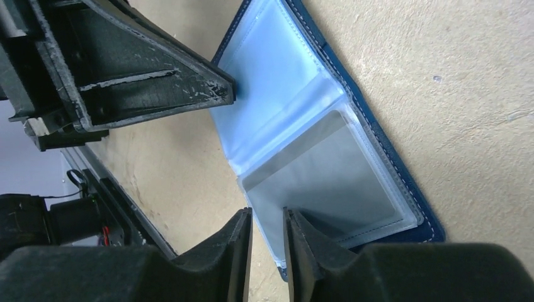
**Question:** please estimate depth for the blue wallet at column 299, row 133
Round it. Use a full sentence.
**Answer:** The estimated depth of the blue wallet at column 299, row 133 from the camera is 15 cm.

